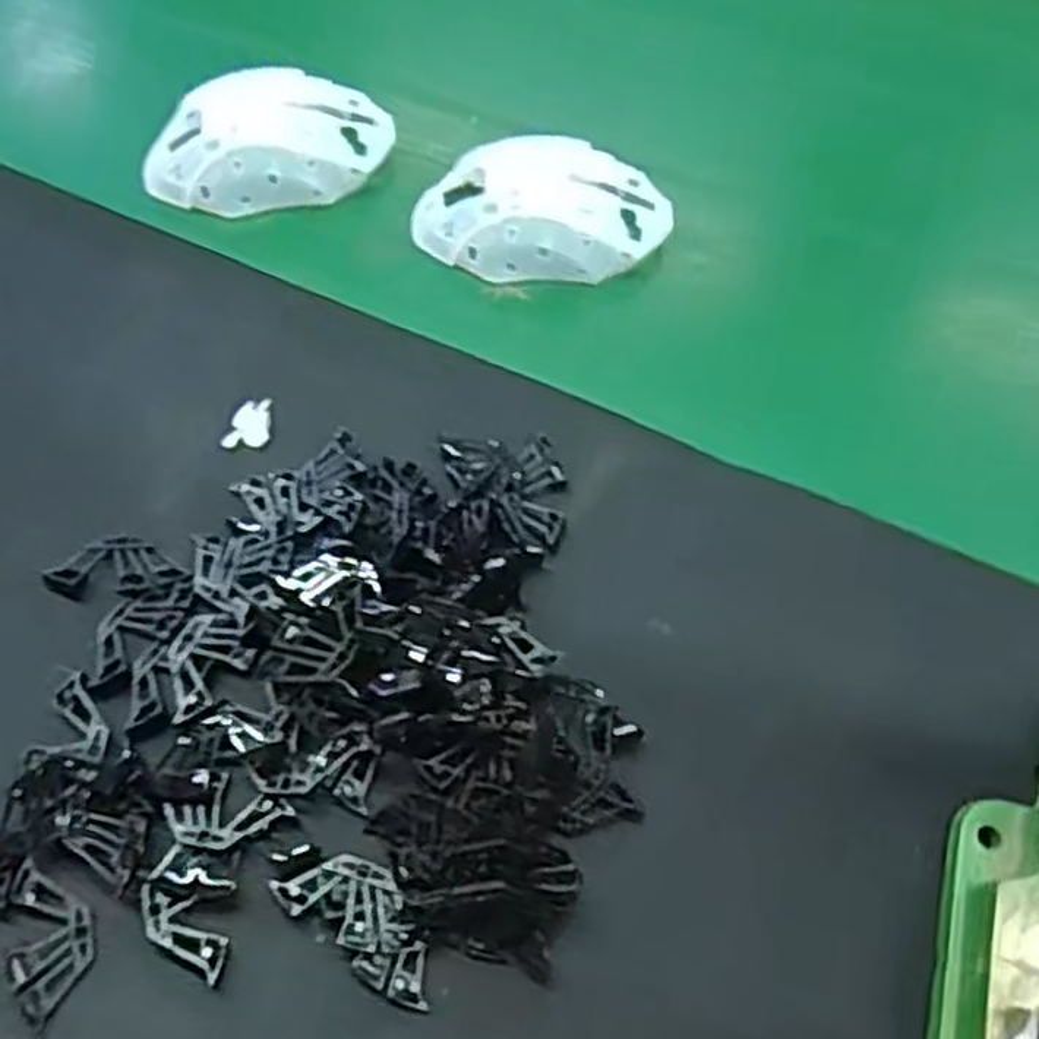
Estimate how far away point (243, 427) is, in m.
0.404
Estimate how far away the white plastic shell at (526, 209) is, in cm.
45.5
